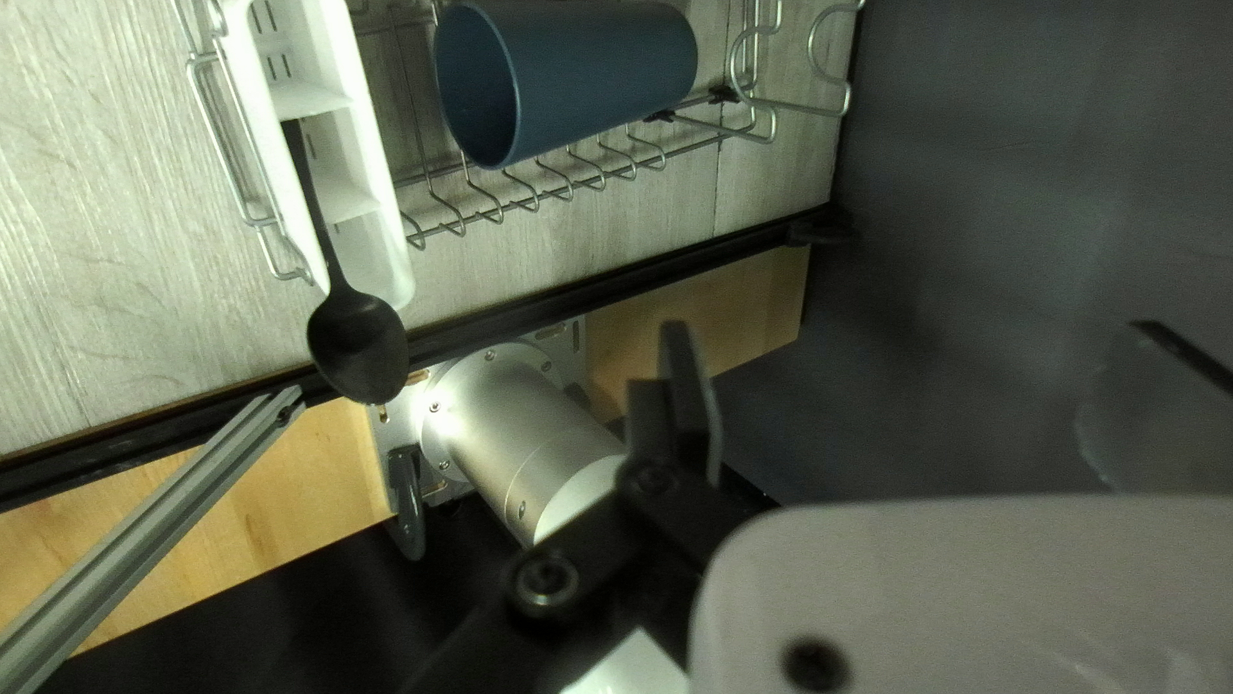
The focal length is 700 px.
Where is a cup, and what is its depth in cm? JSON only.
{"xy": [569, 72], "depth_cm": 37.6}
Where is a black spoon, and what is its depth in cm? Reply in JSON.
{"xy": [355, 343], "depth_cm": 29.8}
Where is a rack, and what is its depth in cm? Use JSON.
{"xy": [579, 164], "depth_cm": 51.4}
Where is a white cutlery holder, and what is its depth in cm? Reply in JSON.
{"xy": [316, 144], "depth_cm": 35.4}
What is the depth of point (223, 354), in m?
0.426
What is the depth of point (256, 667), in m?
0.729
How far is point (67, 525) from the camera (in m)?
0.415
